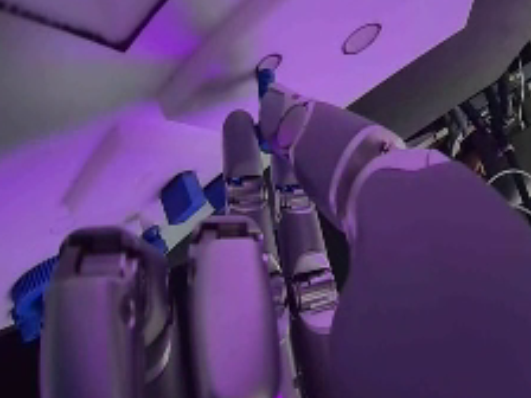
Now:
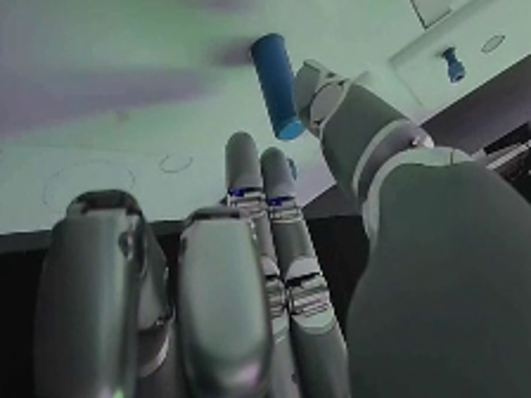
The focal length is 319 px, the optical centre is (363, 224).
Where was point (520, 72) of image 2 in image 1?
[421, 71]
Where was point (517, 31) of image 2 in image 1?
[408, 17]
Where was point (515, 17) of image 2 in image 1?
out of view
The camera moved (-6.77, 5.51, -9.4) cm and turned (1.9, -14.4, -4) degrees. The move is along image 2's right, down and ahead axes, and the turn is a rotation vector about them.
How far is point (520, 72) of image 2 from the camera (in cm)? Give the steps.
Match in image 1: (421, 71)
Lens distortion: too large to triangulate
Estimated depth ≈ 36.0 cm
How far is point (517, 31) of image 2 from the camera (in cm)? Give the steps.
Match in image 1: (408, 17)
Lens distortion: too large to triangulate
Estimated depth ≈ 24.6 cm
